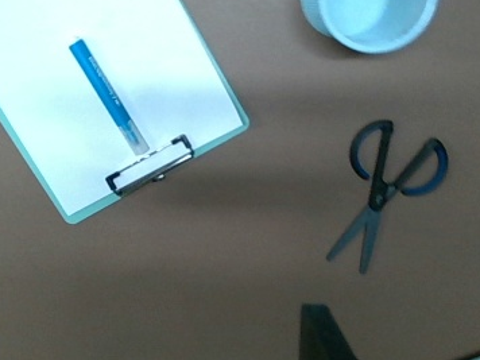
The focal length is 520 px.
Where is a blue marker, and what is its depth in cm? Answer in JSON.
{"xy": [80, 50], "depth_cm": 50.6}
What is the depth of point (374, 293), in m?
0.555
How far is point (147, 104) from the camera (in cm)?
52.3
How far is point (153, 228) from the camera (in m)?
0.554
